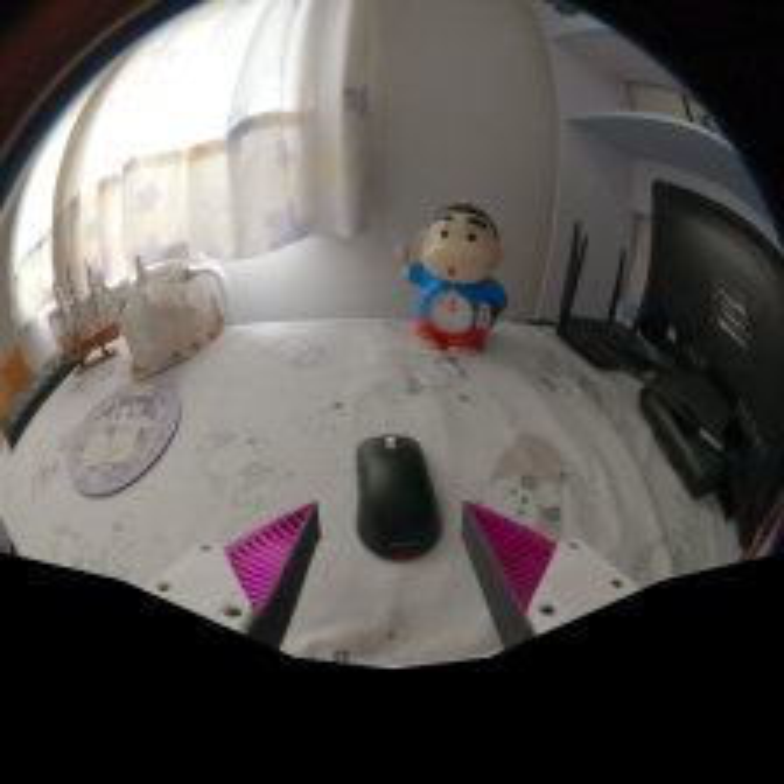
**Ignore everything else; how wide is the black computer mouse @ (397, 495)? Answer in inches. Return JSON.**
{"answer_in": 2.5}

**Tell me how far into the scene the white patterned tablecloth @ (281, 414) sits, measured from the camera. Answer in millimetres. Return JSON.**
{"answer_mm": 337}

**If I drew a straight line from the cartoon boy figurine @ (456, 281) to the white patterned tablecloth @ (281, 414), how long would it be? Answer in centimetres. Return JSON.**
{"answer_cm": 28.1}

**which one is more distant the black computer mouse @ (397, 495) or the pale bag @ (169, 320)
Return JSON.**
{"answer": "pale bag"}

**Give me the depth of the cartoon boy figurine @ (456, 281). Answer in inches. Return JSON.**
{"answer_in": 15.3}

